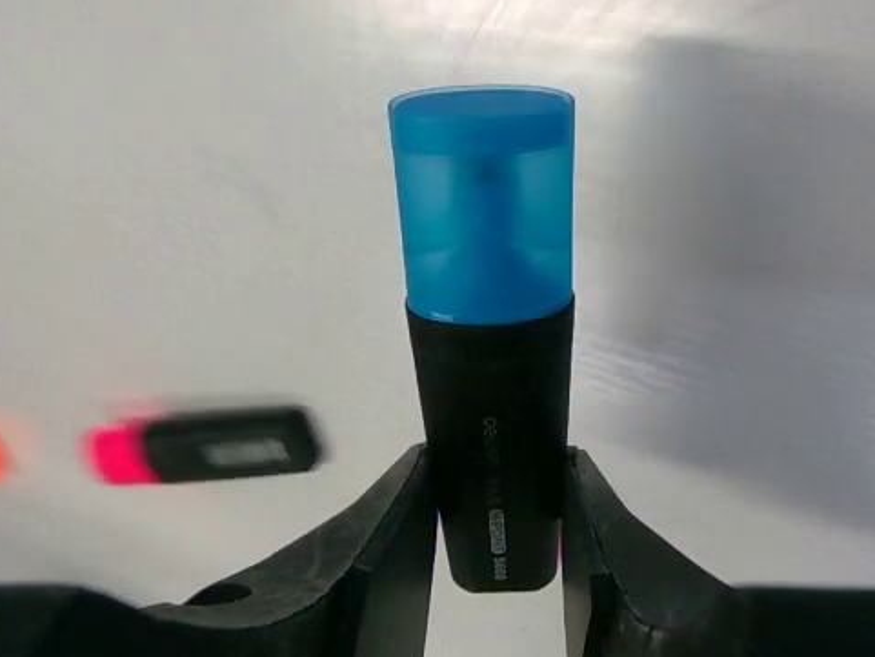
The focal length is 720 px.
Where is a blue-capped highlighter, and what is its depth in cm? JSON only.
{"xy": [481, 153], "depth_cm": 9.9}
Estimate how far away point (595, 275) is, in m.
0.182
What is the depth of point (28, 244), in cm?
25.1
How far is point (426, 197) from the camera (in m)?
0.105
